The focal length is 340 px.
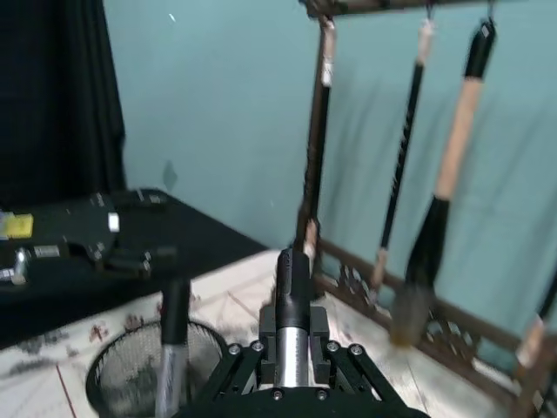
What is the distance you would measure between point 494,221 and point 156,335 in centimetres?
34.2

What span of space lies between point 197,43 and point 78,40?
1.240 feet

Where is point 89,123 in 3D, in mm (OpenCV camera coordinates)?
(-476, -219, 865)

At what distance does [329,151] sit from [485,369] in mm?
308

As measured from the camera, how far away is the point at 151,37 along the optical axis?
73.0cm

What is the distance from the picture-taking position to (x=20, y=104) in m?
0.785

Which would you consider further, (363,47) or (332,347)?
(363,47)

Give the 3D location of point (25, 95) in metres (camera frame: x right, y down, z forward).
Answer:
(-0.583, -0.265, 0.789)

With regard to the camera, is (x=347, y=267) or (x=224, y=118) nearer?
(x=347, y=267)

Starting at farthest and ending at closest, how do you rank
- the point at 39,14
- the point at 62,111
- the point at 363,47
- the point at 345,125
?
the point at 62,111
the point at 39,14
the point at 345,125
the point at 363,47

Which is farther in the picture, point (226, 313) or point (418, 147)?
point (226, 313)

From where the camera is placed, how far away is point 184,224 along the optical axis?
667mm

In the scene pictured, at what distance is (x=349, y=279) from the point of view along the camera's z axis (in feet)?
1.204

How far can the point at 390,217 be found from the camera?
298 mm

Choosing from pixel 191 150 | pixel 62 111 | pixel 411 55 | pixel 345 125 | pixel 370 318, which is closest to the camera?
pixel 370 318

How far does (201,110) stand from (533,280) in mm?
581

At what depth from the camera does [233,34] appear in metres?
0.560

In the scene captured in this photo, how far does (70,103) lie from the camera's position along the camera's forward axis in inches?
33.82

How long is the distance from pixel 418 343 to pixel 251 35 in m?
0.485

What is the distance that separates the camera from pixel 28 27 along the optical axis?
76.1 centimetres

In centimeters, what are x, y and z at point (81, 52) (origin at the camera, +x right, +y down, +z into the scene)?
(-46.6, -37.4, 81.1)

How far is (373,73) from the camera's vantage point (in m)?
0.410

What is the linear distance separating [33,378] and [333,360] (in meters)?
0.324
